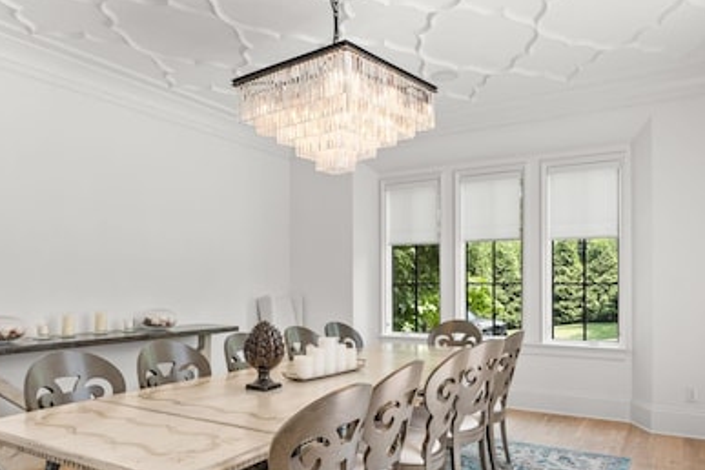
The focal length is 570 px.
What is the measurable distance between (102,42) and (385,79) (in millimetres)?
2102

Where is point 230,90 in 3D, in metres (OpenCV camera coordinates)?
(-1.01, -1.18, 4.82)

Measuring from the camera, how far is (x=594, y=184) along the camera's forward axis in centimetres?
535

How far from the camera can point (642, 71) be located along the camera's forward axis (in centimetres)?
447

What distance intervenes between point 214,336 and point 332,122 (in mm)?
3064

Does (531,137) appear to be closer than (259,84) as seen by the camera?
No

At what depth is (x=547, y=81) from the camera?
4638 mm

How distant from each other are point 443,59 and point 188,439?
3.30 metres

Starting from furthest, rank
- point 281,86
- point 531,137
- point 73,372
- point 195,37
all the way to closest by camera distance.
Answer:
point 531,137
point 195,37
point 281,86
point 73,372

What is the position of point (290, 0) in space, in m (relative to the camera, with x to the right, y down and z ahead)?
(-0.35, -1.28, 3.29)

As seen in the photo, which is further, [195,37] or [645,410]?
[645,410]

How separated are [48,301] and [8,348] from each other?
2.63 feet

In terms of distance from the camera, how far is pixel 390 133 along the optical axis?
3.17 metres

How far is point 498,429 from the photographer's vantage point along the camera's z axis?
4.84m

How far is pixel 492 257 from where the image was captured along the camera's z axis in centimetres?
581

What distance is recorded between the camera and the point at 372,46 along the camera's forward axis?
394cm

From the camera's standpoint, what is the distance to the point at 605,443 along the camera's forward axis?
419 centimetres

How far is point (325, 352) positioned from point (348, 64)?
1464mm

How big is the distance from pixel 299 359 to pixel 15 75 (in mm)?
2849

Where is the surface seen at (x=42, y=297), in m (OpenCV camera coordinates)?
(-2.22, 0.45, 3.99)

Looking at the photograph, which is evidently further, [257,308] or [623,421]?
[257,308]

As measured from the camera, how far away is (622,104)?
482cm

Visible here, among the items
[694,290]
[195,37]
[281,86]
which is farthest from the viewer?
[694,290]
